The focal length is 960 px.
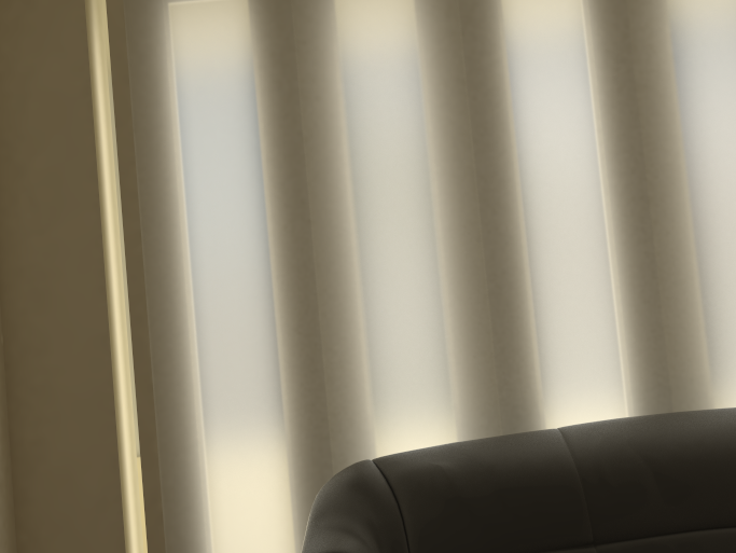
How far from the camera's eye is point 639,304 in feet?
10.1

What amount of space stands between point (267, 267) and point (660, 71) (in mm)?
1431

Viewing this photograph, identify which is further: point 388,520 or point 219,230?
point 219,230

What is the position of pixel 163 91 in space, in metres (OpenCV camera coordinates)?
(-0.67, -0.61, 3.12)

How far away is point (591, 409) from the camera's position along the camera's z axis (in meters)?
3.07

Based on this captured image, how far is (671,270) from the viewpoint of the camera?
308 centimetres

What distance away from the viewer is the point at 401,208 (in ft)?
10.2

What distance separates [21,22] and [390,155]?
131 cm

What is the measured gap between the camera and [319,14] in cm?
312

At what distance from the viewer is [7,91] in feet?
10.3

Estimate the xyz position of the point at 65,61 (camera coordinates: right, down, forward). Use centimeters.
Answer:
(-101, -71, 314)

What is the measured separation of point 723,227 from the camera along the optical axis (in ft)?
10.1

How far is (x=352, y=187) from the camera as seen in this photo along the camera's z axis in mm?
3103

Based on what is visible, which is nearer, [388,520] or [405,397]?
[388,520]

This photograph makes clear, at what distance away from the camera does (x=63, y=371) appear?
10.2ft

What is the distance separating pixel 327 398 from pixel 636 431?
957 mm

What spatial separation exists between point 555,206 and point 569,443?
78 cm

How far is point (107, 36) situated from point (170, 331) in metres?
1.67

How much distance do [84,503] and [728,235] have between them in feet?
7.38

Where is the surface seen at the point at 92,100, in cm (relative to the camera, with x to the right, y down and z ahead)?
(-91, -58, 314)

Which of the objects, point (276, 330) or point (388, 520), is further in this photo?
point (276, 330)
